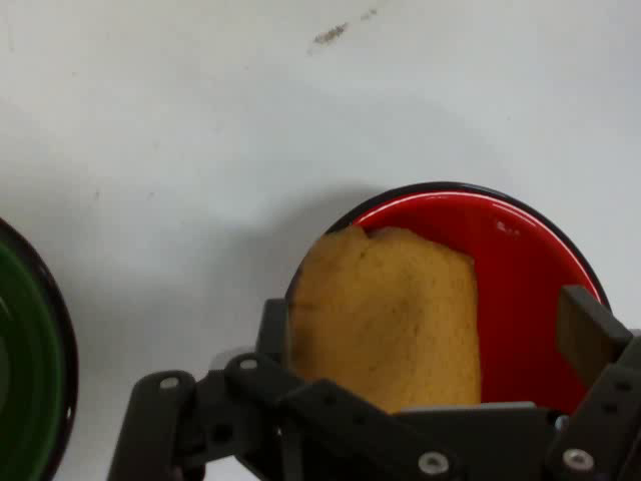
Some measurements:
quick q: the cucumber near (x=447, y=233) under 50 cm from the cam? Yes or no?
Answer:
No cucumber in this image
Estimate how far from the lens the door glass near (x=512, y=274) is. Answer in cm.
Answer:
Not in the image
